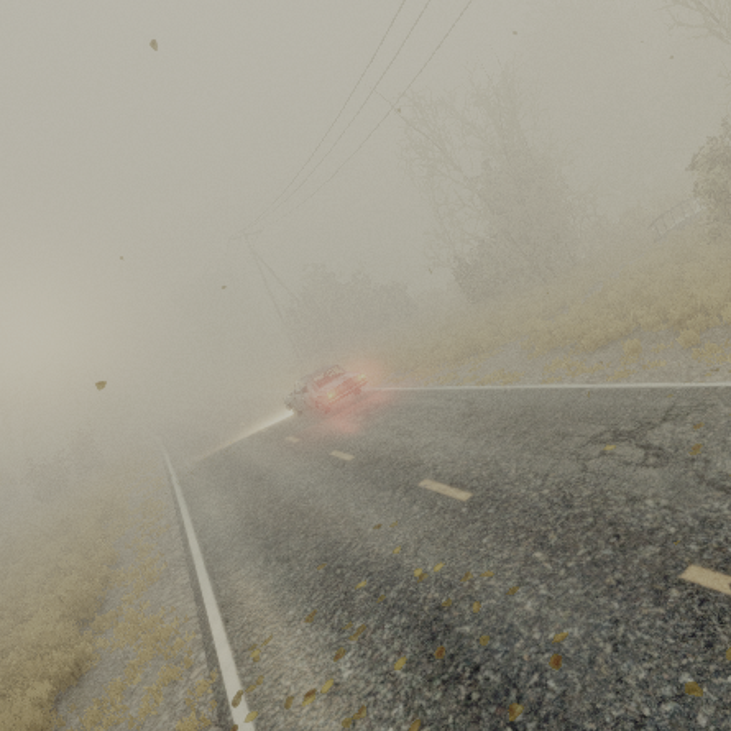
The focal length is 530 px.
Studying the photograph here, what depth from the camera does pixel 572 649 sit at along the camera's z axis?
420 centimetres

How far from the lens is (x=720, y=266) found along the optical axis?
1260 centimetres

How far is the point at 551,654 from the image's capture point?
4.28 m

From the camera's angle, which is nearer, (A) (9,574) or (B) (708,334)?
(B) (708,334)

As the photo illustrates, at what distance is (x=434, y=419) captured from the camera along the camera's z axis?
1207 cm

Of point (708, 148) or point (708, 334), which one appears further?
point (708, 148)

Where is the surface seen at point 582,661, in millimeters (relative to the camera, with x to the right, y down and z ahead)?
(1712, 2304, 4057)

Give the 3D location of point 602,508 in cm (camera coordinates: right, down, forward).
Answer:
(266, 159, 568)

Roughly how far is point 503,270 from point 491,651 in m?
24.4

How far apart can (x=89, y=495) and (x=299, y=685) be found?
26.7 m

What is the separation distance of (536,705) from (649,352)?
26.6ft

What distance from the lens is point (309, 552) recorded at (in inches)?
342

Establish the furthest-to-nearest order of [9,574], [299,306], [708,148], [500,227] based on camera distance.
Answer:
[299,306], [500,227], [9,574], [708,148]

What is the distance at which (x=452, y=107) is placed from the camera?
1032 inches

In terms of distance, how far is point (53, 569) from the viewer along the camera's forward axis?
17.0 metres

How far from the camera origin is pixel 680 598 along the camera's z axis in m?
4.05

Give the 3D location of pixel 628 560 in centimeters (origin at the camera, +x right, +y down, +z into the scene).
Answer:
(246, 182, 473)

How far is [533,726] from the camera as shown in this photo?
3.82 metres

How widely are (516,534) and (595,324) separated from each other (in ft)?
28.4

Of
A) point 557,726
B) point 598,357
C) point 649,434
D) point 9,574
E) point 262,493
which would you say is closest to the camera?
point 557,726

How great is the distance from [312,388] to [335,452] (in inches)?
226
